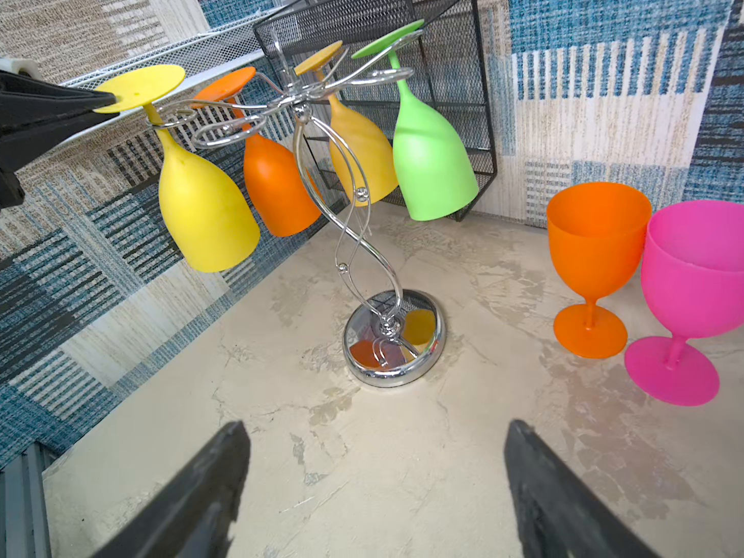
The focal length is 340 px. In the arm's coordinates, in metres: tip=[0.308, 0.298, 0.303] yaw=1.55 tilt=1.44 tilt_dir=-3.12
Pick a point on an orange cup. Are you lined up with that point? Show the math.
Orange cup: pixel (598, 215)
Spot straight below the gripper: below the image
Offset right in the image ≈ 0.199 m
Offset up in the image ≈ 0.264 m
Image right, in the arm's axes = (cos(yaw), sin(yaw)) = (cos(1.55), sin(1.55)) = (0.021, 1.000)
Image up, in the arm's axes = (-sin(yaw), cos(yaw)) = (-1.000, 0.021)
Move = offset right × image right + offset up × image up = 0.199 × (0.021, 1.000) + 0.264 × (-1.000, 0.021) = (-0.260, 0.205) m
Target = tip + move = (0.308, 0.298) + (-0.260, 0.205) = (0.048, 0.503) m
Distance to move = √((-0.260)² + 0.205²) = 0.331 m
Lined up (within 0.02 m)? 0.331 ≥ 0.02, so no
